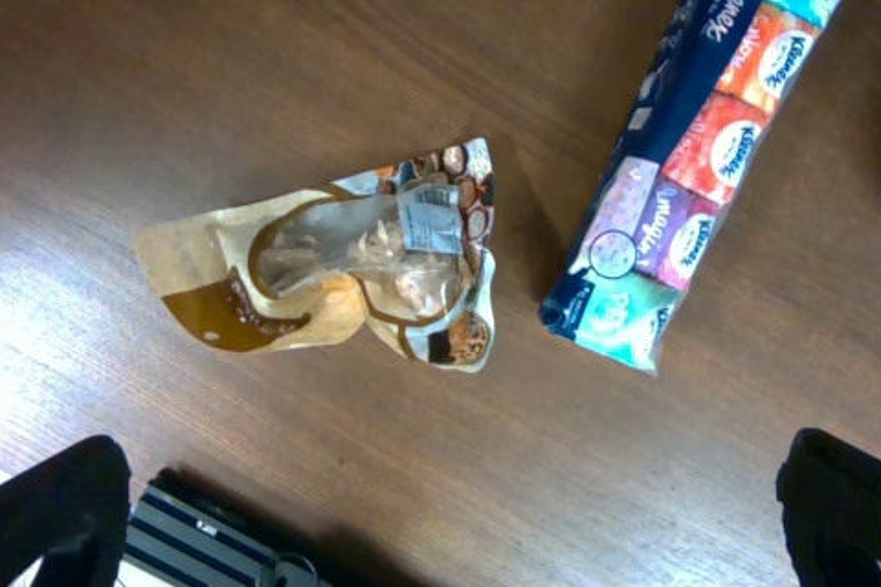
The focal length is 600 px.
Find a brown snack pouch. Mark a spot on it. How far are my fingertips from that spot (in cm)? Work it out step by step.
Where the fingertips would meet: at (477, 470), depth ≈ 9.5 cm
Brown snack pouch: at (356, 250), depth ≈ 35.7 cm
Forward = object depth - fingertip depth = 35.7 - 9.5 = 26.2 cm
Right of the fingertips ≈ -7.5 cm
Down from the fingertips ≈ -3.9 cm
Distance = sqrt(forward^2 + right^2 + down^2) = sqrt(26.2^2 + (-7.5)^2 + (-3.9)^2) = 27.5 cm
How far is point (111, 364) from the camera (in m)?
0.405
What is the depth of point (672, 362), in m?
0.402
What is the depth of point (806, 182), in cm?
38.4
